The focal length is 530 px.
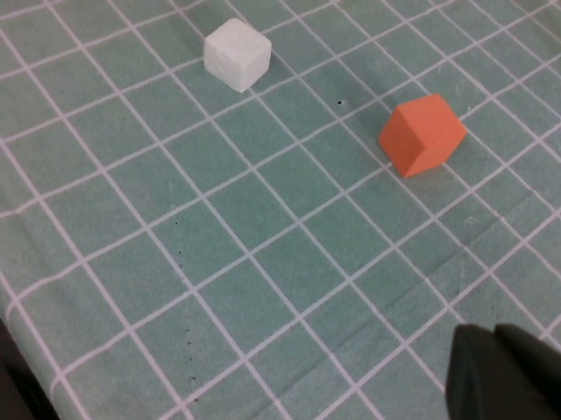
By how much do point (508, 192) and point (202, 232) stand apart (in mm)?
223

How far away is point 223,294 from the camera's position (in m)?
0.311

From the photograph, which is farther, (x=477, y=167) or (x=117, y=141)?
(x=477, y=167)

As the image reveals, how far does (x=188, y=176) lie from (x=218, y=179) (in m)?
0.019

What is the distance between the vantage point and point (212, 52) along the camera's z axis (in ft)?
1.232

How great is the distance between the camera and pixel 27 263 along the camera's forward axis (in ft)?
0.984

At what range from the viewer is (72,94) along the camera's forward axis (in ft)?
1.183

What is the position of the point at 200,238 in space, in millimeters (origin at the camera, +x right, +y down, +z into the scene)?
(-45, 13, 325)

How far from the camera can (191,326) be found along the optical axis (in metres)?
0.298

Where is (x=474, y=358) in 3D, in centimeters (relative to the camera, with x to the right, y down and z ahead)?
(3.6, 2.6, 9.7)

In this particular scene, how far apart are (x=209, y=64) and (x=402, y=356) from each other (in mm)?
240

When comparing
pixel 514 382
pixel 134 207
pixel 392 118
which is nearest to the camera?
pixel 514 382

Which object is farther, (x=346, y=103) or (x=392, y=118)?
(x=346, y=103)

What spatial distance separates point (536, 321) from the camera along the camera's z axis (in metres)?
0.338

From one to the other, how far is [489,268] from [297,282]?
0.130 meters

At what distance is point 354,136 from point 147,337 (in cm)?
20.1

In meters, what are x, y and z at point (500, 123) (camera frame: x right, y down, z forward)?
(0.177, -0.073, 0.418)

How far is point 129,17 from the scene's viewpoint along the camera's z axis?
40.2 centimetres

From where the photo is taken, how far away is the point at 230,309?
1.007 ft

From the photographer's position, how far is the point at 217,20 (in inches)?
16.42

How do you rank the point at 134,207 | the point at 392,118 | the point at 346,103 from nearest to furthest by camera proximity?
the point at 134,207, the point at 392,118, the point at 346,103

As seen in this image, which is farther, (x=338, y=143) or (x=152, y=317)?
(x=338, y=143)

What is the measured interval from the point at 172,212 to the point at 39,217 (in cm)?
7.7
